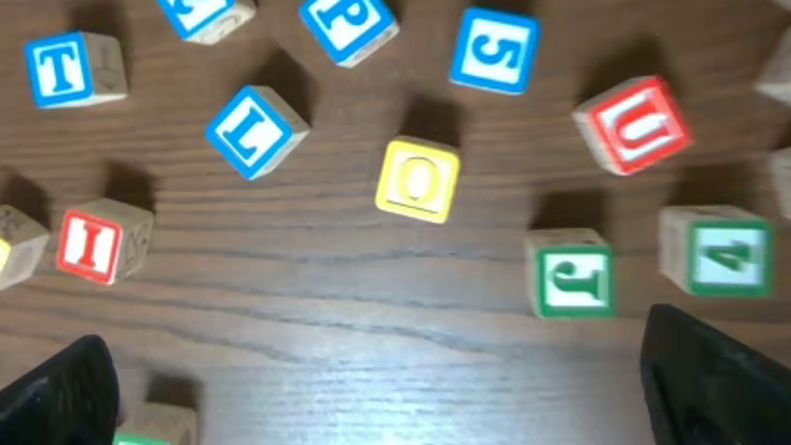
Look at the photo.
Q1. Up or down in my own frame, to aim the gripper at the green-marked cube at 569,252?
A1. You'd move down.

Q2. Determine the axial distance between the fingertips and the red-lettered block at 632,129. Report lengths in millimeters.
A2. 142 mm along the approach axis.

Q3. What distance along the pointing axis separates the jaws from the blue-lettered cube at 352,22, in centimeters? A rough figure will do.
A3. Looks like 17 cm.

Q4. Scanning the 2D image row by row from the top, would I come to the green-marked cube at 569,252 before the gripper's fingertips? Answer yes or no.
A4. Yes.

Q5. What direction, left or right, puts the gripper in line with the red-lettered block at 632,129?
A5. I'm going with right.

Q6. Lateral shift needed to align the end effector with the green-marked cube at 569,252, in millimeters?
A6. It's 84 mm right.

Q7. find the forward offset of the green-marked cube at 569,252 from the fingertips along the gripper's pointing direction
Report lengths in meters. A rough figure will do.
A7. Close to 0.13 m.

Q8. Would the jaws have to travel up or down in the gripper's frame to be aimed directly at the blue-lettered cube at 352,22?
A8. Move the gripper up.

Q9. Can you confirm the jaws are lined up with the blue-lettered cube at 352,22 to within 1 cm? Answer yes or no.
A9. No.

